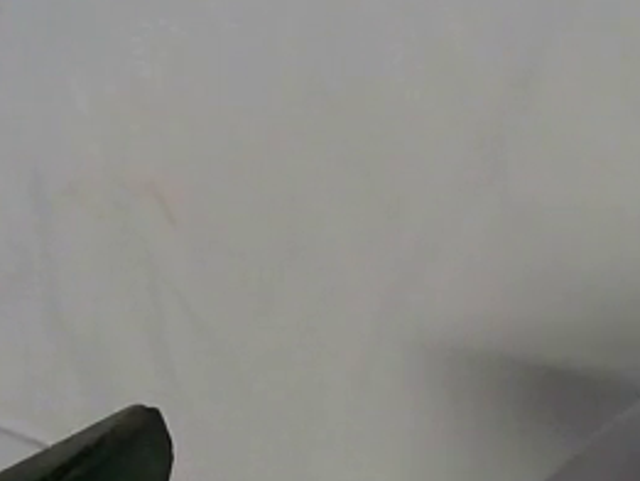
Is the surface at x=508, y=35 set back farther from the camera than the surface at x=20, y=47?
No

The surface at x=219, y=430 vs the surface at x=273, y=87: is the first one farther from the camera?
Yes

need distance the surface at x=273, y=87 to the surface at x=219, y=430
Approx. 3.9 inches

Tell me if the surface at x=3, y=94 is nearer to the camera than 30 inches.
Yes

For this image, determine the depth of the surface at x=280, y=8.
Approx. 9.2 inches

Tell me the distance from the viewpoint to the surface at x=236, y=465.
Approx. 10.8 inches

Calculate the distance from the surface at x=3, y=94 to the surface at x=508, y=35.
Approx. 7.2 inches

